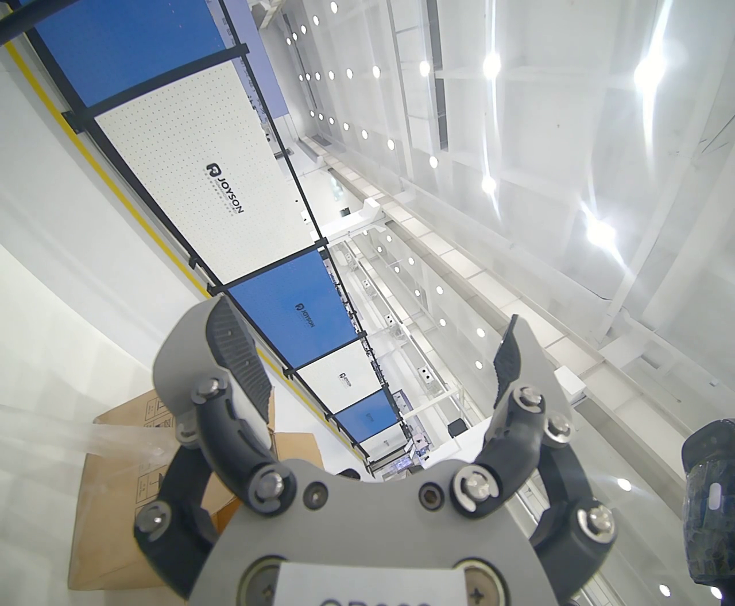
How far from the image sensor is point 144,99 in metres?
1.542

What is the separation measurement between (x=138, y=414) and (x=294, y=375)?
11.855 ft

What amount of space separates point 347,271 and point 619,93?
263.75 inches

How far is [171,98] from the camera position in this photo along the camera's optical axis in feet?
5.229

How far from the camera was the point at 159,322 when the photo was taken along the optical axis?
1.660m

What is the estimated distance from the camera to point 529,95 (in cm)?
370.4

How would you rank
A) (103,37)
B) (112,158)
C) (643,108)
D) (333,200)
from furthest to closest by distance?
(333,200), (643,108), (112,158), (103,37)

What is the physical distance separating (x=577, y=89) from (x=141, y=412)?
4.879 metres

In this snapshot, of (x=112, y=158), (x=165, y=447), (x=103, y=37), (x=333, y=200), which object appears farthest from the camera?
(x=333, y=200)

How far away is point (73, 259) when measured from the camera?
3.944ft

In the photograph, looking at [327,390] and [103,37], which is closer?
[103,37]

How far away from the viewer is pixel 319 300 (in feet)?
10.395

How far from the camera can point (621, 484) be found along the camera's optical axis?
3.969m

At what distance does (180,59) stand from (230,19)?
397mm

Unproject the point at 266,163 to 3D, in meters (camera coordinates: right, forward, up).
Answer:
(-0.817, 2.054, 1.065)

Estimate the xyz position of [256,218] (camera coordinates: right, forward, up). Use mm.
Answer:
(-984, 2285, 712)

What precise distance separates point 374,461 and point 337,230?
603.2cm

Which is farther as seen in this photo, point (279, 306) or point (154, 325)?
point (279, 306)

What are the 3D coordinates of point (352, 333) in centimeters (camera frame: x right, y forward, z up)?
(-27.9, 375.9, -41.8)

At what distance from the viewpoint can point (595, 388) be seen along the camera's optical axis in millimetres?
4255

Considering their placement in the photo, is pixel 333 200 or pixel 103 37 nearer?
pixel 103 37

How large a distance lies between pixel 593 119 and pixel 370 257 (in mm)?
6206

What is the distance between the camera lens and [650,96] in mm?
2543
